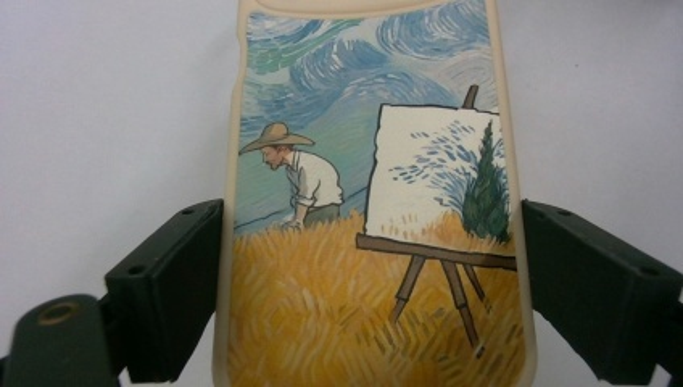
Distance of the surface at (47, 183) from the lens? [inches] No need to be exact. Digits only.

7

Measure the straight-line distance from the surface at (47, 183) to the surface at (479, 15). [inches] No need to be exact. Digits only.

8

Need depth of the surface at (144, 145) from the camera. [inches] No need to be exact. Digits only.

7

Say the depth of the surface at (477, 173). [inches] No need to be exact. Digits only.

3

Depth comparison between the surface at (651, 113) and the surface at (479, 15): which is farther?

surface at (651, 113)

